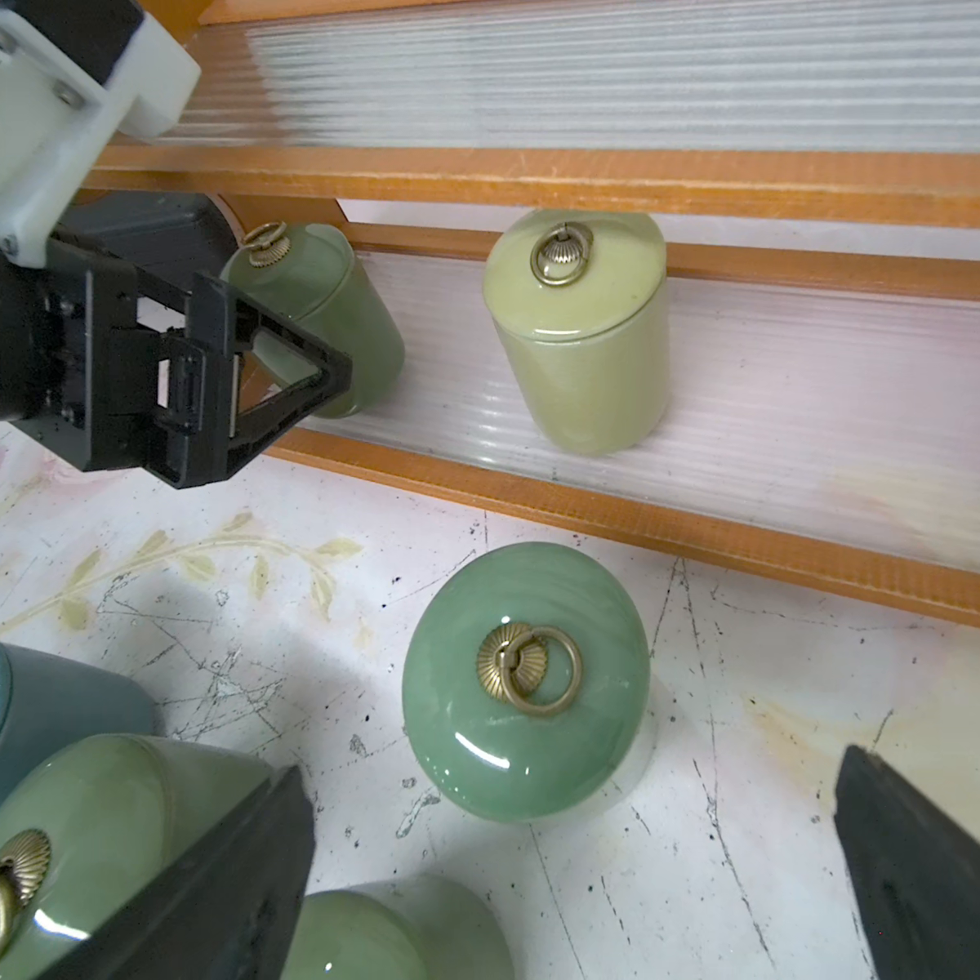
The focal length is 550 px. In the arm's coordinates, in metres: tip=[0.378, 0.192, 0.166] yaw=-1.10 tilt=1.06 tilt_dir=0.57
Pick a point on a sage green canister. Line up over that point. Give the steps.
Sage green canister: at (296, 270)
Spot straight below the gripper: (632, 837)
Offset right in the image: about -0.146 m
Offset up in the image: about 0.217 m
Image right, in the arm's axes = (cos(yaw), sin(yaw)) = (cos(-1.10), sin(-1.10)) = (0.454, -0.891)
Image up, in the arm's axes = (-sin(yaw), cos(yaw)) = (0.891, 0.454)
Move = offset right * image right + offset up * image up = -0.146 * (0.454, -0.891) + 0.217 * (0.891, 0.454) = (0.127, 0.229) m
Goal = tip + move = (0.378, 0.192) + (0.127, 0.229) = (0.505, 0.421) m
Distance to move = sqrt(0.127^2 + 0.229^2) = 0.262 m
Already lined up (within 0.02 m)? 0.262 >= 0.02, so no
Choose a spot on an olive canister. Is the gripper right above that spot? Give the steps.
Olive canister: at (574, 267)
Spot straight below the gripper: (632, 837)
Offset right in the image: about -0.006 m
Offset up in the image: about 0.174 m
Image right, in the arm's axes = (cos(yaw), sin(yaw)) = (cos(-1.10), sin(-1.10)) = (0.454, -0.891)
Image up, in the arm's axes = (-sin(yaw), cos(yaw)) = (0.891, 0.454)
Move = offset right * image right + offset up * image up = -0.006 * (0.454, -0.891) + 0.174 * (0.891, 0.454) = (0.152, 0.084) m
Goal = tip + move = (0.378, 0.192) + (0.152, 0.084) = (0.530, 0.276) m
Distance to move = sqrt(0.152^2 + 0.084^2) = 0.174 m
Lined up (within 0.02 m)? 0.174 >= 0.02, so no
